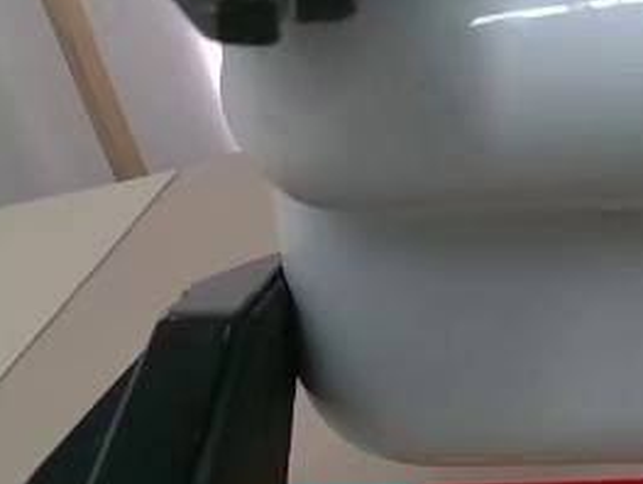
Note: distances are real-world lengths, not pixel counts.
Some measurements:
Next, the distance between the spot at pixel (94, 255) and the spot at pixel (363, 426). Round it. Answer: Somewhere around 57 cm.
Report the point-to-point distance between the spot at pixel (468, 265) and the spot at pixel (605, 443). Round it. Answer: Straight line: 2 cm.
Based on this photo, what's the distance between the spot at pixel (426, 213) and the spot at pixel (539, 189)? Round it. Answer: About 1 cm apart.
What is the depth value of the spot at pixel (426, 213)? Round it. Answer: It's about 8 cm away.
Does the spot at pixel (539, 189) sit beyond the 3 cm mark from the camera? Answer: yes
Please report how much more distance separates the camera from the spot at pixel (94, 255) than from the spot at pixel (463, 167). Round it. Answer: The gap is 57 cm.
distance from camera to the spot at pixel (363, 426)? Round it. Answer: The depth is 9 cm.
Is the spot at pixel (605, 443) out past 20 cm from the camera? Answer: no
